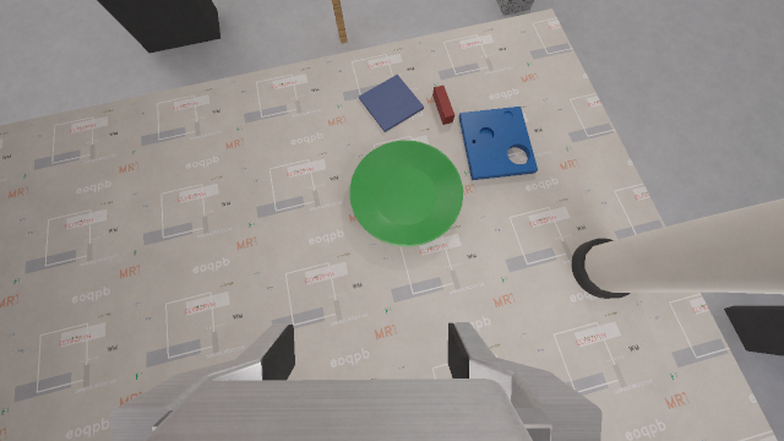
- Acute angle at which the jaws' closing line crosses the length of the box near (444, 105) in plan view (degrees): 76 degrees
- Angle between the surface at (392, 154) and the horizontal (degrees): 31 degrees
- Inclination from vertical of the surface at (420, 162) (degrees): 63 degrees
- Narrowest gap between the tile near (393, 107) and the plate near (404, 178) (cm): 3.9 cm
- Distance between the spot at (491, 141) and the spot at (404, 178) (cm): 16.3 cm
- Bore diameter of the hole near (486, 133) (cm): 2.5 cm
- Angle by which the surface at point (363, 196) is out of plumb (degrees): 59 degrees
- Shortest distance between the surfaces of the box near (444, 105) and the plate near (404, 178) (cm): 6.0 cm
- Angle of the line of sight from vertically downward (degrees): 16 degrees
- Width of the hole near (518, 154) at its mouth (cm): 3.9 cm
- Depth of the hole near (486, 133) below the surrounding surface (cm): 0.8 cm
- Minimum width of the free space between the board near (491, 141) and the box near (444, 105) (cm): 1.3 cm
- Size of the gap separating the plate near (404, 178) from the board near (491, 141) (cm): 2.7 cm
